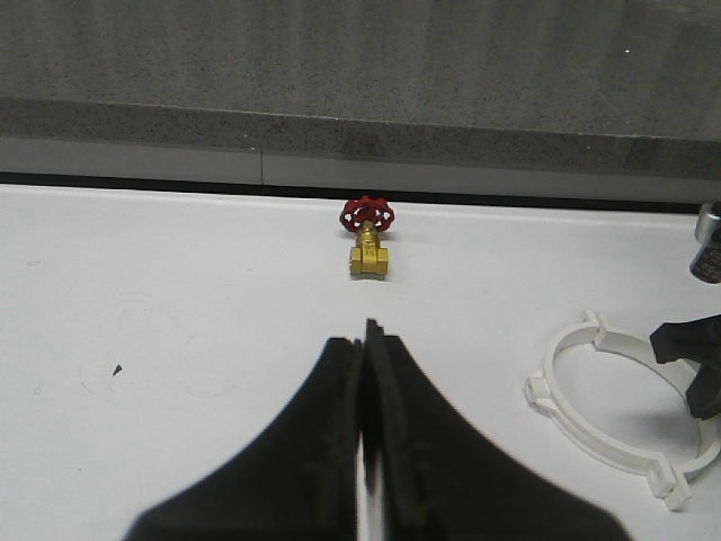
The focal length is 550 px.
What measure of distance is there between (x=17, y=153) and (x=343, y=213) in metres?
0.333

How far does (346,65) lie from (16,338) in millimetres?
425

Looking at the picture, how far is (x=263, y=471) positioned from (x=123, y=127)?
1.732 ft

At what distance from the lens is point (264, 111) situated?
0.527m

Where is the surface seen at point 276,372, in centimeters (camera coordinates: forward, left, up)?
(41.4, 6.4, -9.5)

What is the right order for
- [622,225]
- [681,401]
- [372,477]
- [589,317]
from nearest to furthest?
[372,477] → [681,401] → [589,317] → [622,225]

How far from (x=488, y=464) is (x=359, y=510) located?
0.128 metres

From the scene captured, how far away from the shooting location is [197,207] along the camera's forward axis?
0.565 m

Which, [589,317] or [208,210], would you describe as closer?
[589,317]

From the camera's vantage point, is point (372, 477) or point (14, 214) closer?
point (372, 477)

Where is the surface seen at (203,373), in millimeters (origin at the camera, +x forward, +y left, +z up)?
(408, 116, -94)

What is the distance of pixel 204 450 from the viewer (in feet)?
1.186

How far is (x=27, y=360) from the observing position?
1.331 feet

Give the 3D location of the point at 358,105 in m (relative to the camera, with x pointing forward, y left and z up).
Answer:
(0.554, 0.003, 0.140)

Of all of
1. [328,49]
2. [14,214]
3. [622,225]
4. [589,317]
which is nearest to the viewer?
[589,317]

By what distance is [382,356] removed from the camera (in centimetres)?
11.0

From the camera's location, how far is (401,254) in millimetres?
533

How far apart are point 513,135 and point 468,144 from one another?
1.72 inches

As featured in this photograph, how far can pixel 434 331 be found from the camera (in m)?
0.458

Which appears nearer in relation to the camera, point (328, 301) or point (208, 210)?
point (328, 301)

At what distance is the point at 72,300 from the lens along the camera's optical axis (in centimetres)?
45.4

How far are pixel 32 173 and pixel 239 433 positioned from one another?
38.4cm

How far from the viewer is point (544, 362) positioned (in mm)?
424
